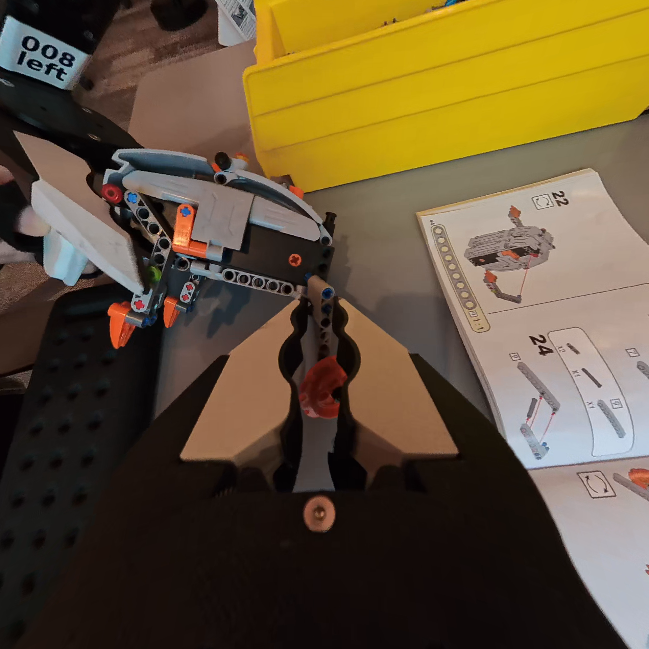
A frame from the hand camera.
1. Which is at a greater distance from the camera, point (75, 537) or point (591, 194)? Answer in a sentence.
My answer is point (591, 194).
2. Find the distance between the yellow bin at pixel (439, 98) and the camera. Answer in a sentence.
I'd estimate 17.3 cm.
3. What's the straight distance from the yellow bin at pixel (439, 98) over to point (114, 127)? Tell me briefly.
Somewhere around 22.3 cm.
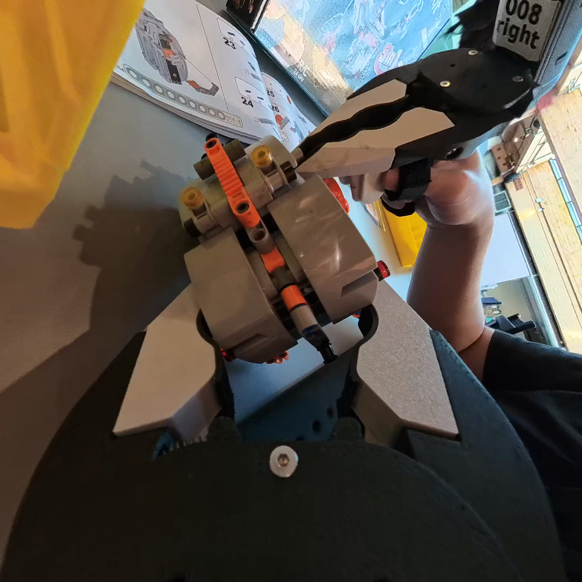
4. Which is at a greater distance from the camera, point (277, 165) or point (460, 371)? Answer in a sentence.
My answer is point (277, 165).
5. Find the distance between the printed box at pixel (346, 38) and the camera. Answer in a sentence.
I'd estimate 32.9 cm.
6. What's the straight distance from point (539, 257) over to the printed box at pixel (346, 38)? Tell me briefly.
Somewhere around 668.0 cm.
